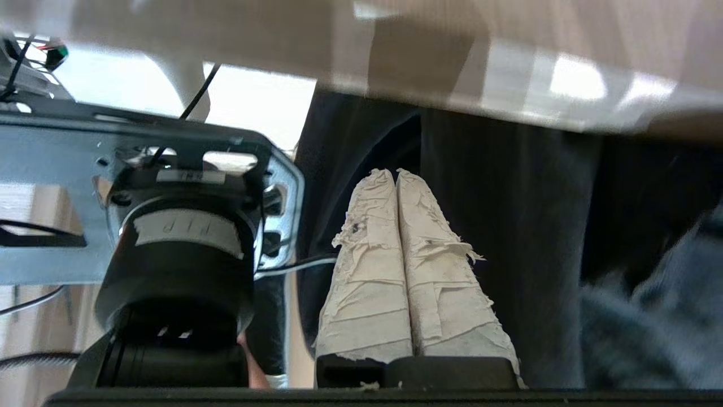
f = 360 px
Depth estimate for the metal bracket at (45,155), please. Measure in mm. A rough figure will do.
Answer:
227
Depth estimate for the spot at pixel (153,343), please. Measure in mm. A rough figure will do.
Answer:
181
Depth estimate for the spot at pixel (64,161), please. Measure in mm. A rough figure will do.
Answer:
232
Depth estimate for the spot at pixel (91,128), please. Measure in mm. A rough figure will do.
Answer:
222
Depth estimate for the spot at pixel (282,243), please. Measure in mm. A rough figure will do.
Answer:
282
